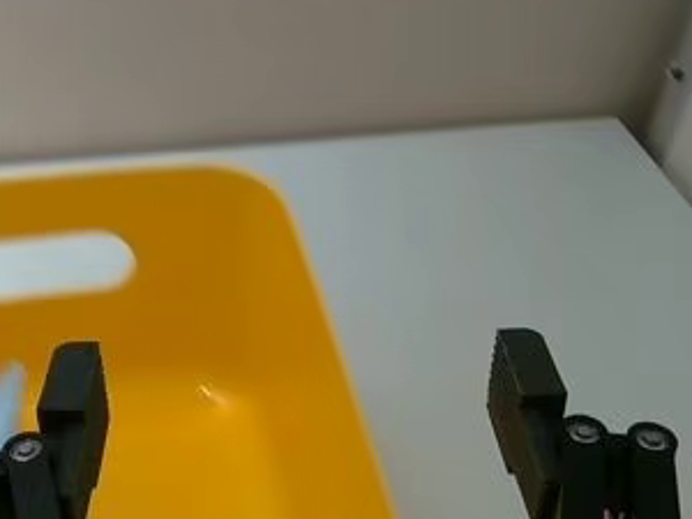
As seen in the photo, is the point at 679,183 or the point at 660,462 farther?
the point at 679,183

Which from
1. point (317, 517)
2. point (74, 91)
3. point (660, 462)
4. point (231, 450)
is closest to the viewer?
point (660, 462)

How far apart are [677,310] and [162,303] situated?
0.27 metres

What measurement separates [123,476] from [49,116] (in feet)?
0.77

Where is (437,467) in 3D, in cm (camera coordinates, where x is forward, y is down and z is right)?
(38.8, 8.8, 3.8)

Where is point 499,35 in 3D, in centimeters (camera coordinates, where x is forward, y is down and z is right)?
(54.1, -13.2, 8.9)

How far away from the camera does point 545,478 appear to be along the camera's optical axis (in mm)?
154

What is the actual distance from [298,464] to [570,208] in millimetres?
259

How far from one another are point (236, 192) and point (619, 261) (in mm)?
242

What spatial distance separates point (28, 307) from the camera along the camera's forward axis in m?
0.37

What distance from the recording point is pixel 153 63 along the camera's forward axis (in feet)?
1.64

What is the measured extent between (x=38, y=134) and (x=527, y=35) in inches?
11.59

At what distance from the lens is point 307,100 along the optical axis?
1.796ft

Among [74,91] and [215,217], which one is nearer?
[215,217]

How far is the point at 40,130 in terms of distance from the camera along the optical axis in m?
0.52

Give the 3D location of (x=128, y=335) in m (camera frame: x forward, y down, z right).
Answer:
(0.389, 0.033, -0.095)

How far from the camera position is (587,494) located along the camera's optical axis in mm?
150

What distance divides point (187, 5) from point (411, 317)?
201 millimetres

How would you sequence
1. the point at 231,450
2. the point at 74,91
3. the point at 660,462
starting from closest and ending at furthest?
the point at 660,462
the point at 231,450
the point at 74,91

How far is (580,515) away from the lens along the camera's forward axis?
0.15 m

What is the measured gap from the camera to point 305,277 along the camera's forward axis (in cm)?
32.6

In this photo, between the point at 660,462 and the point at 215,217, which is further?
the point at 215,217

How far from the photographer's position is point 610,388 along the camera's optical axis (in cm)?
42.9
